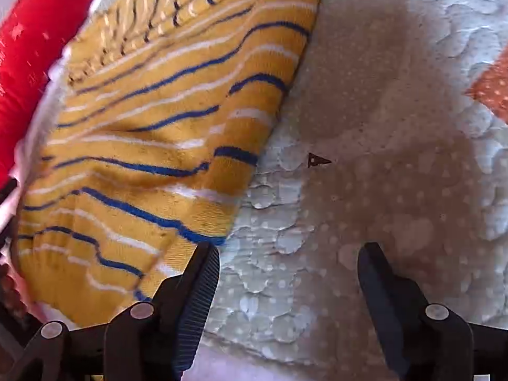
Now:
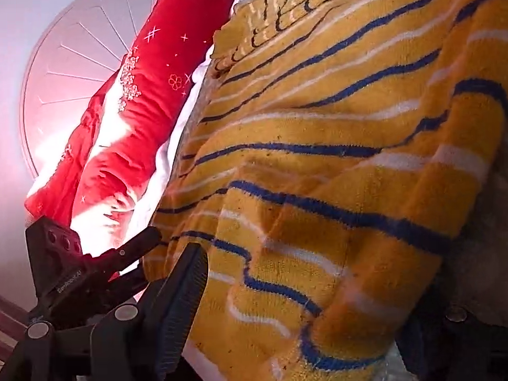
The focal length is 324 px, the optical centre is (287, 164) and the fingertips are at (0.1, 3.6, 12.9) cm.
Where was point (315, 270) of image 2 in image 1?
[138, 251]
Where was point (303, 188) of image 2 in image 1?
[131, 196]
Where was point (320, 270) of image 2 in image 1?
[141, 250]
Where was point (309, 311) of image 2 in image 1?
[137, 276]
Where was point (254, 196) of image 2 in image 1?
[98, 200]
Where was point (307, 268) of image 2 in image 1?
[134, 250]
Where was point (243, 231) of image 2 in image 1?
[92, 226]
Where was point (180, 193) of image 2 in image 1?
[42, 193]
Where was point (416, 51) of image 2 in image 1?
[207, 101]
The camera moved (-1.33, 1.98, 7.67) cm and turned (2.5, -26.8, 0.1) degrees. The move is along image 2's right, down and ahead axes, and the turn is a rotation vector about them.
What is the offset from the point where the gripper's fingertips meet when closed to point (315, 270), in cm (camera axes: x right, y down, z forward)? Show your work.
Match in image 1: (138, 251)
Lens distortion: too large to triangulate
Depth ≈ 12.2 cm
Right of the camera ≈ 1.1 cm
Down from the camera ≈ 4.2 cm
From the fingertips = (right, down, depth) − fingertips = (1.1, 4.2, 12.2) − (0.1, 3.6, 12.9) = (1.0, 0.6, -0.7) cm
Would closing now pinch that exact spot? yes
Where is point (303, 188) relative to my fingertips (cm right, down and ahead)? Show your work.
Match in image 1: (131, 196)
Lens distortion: too large to triangulate
Depth ≈ 14.8 cm
Right of the camera = (x − centre x) × depth / focal length = (303 − 287) × 14.8 / 324 = 0.7 cm
Down from the camera = (y − centre y) × depth / focal length = (188 − 164) × 14.8 / 324 = 1.1 cm
From the fingertips = (right, down, depth) − fingertips = (0.7, 1.1, 14.8) − (0.1, 3.6, 12.9) = (0.6, -2.5, 1.9) cm
Would closing now pinch that exact spot? no
